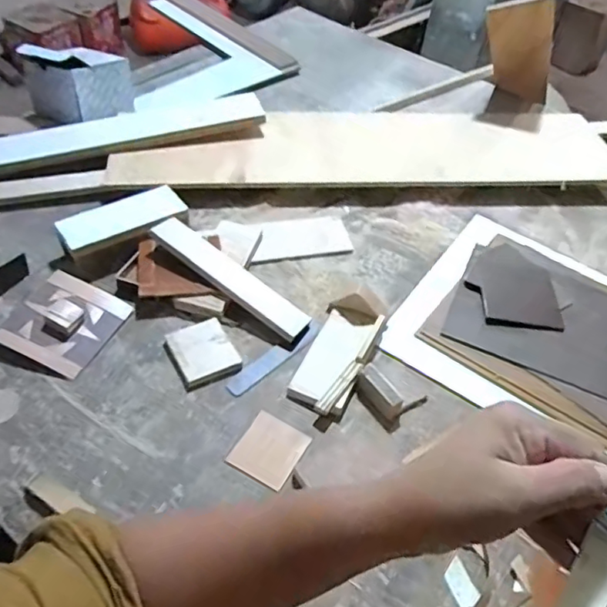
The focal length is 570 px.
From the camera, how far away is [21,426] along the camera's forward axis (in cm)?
61.0

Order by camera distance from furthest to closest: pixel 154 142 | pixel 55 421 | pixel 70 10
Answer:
pixel 70 10, pixel 154 142, pixel 55 421

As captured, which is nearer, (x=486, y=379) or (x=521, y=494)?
(x=521, y=494)

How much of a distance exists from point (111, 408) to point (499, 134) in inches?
32.11

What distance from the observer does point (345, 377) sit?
0.660 m

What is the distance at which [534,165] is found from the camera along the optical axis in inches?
38.20

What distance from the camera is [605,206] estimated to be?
0.959m

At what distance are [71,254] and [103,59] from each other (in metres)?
0.390

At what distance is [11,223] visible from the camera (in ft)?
2.648

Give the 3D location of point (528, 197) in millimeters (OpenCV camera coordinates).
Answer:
(374, -176, 945)

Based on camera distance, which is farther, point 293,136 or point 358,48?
point 358,48

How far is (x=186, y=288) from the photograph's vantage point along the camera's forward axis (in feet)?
2.413

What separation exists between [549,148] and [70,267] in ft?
2.693

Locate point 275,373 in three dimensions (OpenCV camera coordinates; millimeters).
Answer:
(-34, 84, 683)

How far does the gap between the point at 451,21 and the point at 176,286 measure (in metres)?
1.426

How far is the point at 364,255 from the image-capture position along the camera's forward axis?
2.743ft

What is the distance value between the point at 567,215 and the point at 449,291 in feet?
0.998

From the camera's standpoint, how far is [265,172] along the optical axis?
0.906 metres

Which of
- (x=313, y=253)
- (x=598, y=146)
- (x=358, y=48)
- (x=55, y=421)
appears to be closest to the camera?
(x=55, y=421)

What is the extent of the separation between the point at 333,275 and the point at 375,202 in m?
0.184

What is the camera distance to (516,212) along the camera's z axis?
919 millimetres

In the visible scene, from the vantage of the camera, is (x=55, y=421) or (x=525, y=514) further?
(x=55, y=421)

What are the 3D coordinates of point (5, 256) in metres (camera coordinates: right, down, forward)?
(-0.411, -0.065, 0.785)
